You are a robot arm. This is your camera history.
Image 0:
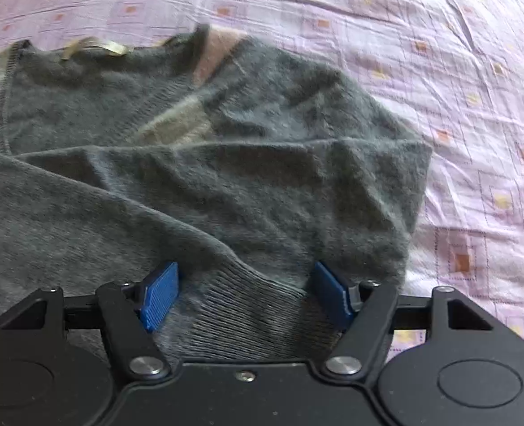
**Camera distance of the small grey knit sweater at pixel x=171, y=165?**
16.3 cm

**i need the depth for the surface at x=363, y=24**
22.6 cm

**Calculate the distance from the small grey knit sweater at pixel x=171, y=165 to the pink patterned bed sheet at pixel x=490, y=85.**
24.9 cm

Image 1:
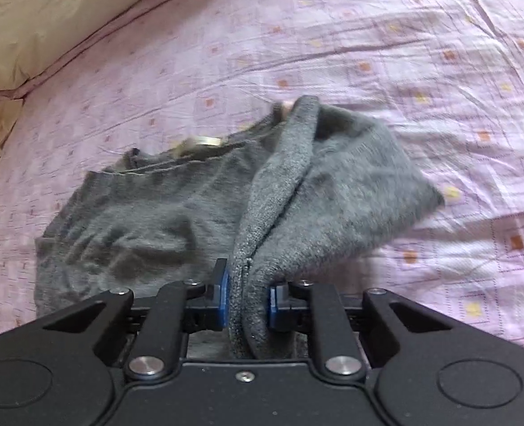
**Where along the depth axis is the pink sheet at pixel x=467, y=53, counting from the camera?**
22.7 cm

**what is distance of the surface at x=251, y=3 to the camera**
36.6 cm

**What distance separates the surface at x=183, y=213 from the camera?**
28.2 cm

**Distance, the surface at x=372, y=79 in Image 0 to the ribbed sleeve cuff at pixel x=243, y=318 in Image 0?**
17.1 cm

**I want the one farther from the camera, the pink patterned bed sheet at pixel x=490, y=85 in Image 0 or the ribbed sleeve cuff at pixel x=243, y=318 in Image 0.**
The pink patterned bed sheet

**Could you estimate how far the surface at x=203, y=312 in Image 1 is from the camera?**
9.6 cm

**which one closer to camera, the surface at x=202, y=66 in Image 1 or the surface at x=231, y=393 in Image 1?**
The surface at x=231, y=393 in Image 1

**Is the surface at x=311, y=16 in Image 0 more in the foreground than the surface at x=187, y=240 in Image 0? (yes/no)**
No

